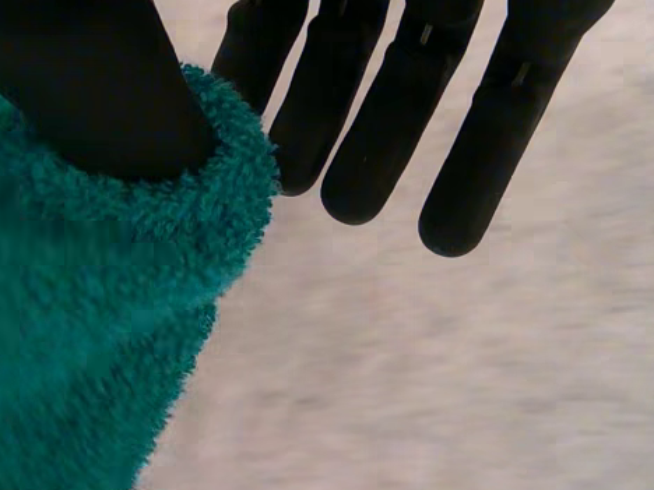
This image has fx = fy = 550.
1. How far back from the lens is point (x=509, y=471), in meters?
0.485
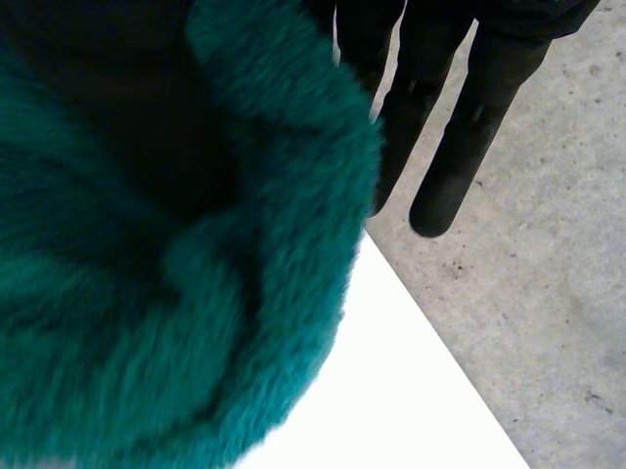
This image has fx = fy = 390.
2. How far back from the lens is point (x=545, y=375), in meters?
0.457
